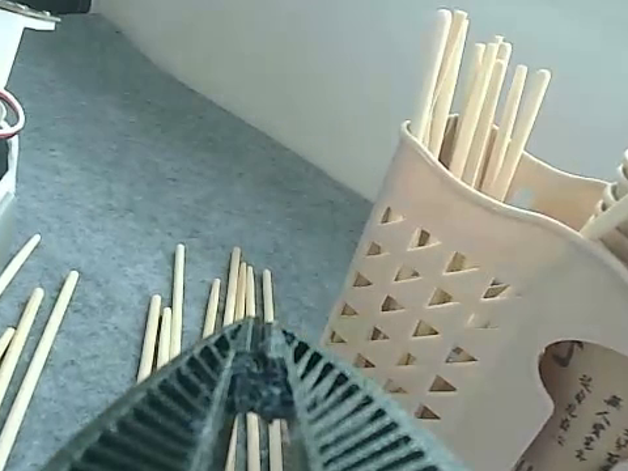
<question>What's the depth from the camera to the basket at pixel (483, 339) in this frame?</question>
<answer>0.206 meters</answer>
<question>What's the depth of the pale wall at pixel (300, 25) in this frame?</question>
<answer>0.541 meters</answer>
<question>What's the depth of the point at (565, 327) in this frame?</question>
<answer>0.188 meters</answer>
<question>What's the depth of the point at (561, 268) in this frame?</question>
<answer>0.182 meters</answer>
